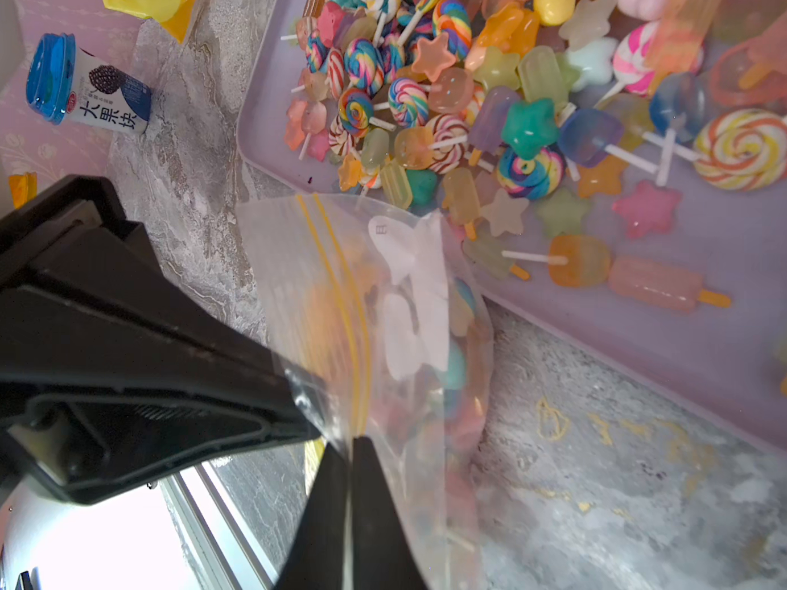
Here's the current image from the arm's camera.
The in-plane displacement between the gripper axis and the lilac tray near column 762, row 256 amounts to 14.2 cm right and 2.5 cm up.
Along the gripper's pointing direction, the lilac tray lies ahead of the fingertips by 5.4 cm.
